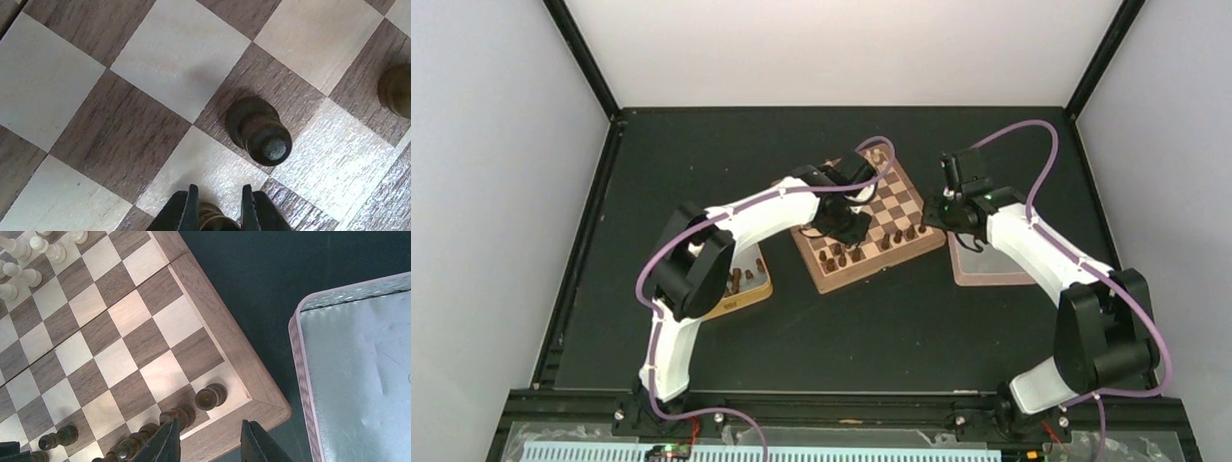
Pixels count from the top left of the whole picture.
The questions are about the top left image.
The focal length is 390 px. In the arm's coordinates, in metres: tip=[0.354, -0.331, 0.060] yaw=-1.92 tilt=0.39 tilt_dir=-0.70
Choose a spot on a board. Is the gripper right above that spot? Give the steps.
Board: pixel (396, 203)
Spot straight below the gripper: (210, 176)
Offset right in the picture ≈ 0.063 m
Offset up in the picture ≈ -0.012 m
Picture right, in the arm's axes = (cos(yaw), sin(yaw)) = (cos(-1.92), sin(-1.92)) = (-0.342, -0.940)
Picture up, in the arm's axes = (-sin(yaw), cos(yaw)) = (0.940, -0.342)
Move = offset right * picture right + offset up * picture up = 0.063 * (-0.342, -0.940) + (-0.012) * (0.940, -0.342) = (-0.033, -0.055) m
Goal = tip + move = (0.354, -0.331) + (-0.033, -0.055) = (0.321, -0.386) m
Distance to move = sqrt((-0.033)^2 + (-0.055)^2) = 0.064 m
Lined up (within 0.02 m)? 0.064 >= 0.02, so no
